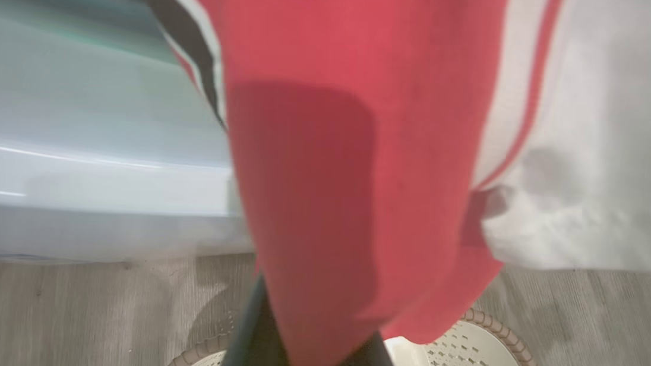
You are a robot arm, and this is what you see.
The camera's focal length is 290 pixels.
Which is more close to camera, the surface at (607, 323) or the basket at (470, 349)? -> the basket at (470, 349)
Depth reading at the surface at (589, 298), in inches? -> 17.2 inches
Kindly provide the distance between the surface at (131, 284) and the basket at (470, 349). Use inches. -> 15.1 inches
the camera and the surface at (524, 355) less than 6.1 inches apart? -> no
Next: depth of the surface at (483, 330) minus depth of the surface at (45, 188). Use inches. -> 5.1 inches
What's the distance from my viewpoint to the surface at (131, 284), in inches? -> 14.0 inches
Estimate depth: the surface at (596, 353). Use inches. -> 16.1 inches
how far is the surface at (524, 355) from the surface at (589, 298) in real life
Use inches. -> 12.7 inches
